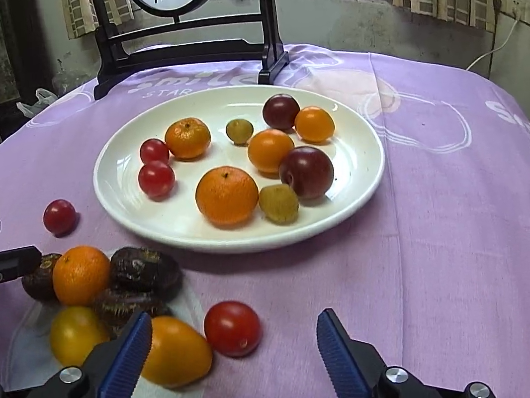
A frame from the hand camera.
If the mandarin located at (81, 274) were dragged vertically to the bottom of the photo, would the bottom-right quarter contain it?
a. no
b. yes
a
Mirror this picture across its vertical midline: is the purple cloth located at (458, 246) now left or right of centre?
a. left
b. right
a
